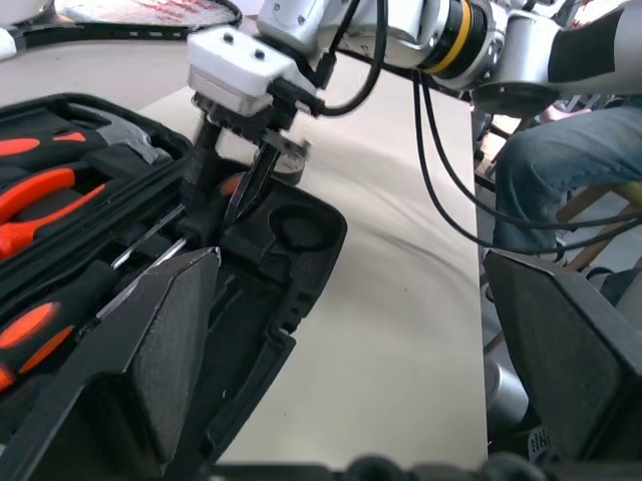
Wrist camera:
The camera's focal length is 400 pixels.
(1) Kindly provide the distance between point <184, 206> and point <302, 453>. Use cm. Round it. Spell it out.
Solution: eighteen centimetres
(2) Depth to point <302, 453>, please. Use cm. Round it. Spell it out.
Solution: twenty centimetres
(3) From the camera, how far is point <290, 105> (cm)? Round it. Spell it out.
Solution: twenty-three centimetres
